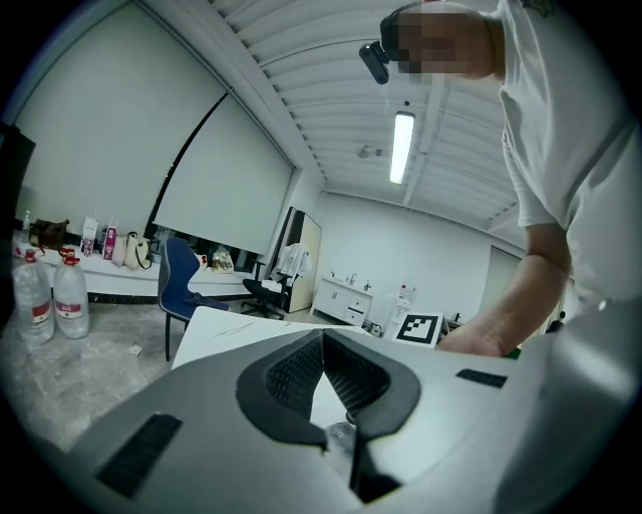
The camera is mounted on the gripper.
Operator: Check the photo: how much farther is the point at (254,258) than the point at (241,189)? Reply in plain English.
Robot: Depth-wise, the point at (254,258) exceeds the point at (241,189) by 2.8 ft.
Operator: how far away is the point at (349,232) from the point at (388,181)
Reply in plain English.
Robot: The 3D distance between the point at (388,181) and the point at (349,232) comes to 4.7 ft.
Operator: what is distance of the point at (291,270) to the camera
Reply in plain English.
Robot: Looking through the camera, the point at (291,270) is about 7.5 ft away.
